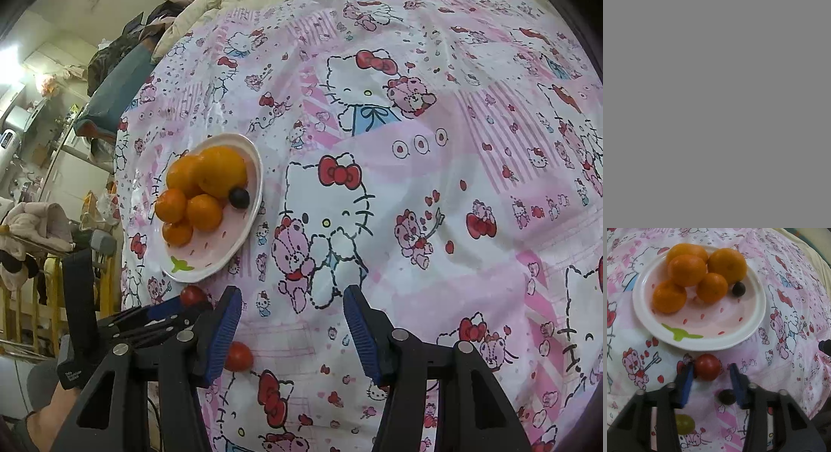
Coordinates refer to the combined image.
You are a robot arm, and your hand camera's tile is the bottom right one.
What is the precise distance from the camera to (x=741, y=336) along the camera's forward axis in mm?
126

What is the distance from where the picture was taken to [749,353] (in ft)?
0.476

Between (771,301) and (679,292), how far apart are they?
15.1 centimetres

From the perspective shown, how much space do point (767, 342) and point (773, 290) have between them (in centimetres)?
10.9

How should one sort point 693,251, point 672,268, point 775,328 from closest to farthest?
point 672,268, point 693,251, point 775,328

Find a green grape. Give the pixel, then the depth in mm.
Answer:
[684, 424], 86 mm

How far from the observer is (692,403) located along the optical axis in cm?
11.3

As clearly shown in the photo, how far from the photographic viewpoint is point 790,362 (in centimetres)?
15.9

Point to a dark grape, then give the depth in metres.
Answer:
(739,288), 0.150 metres

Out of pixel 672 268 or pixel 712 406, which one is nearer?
pixel 672 268

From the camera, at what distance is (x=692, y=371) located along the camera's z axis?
10.7 centimetres

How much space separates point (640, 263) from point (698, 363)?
205 mm

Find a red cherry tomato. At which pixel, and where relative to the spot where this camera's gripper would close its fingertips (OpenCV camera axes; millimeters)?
(708, 369), offset (-1, -2, -23)

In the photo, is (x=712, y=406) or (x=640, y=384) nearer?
(x=640, y=384)

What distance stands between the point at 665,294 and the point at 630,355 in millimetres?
84

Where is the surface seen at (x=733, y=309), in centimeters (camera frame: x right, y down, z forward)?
(2.3, -4.8, 15.9)

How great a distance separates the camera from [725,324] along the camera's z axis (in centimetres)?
14.6

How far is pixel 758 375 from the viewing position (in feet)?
0.471

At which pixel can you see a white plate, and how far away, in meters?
[755, 324], 0.135 meters

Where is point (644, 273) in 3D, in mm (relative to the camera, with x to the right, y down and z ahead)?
(-109, -98, 105)

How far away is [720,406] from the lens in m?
0.123
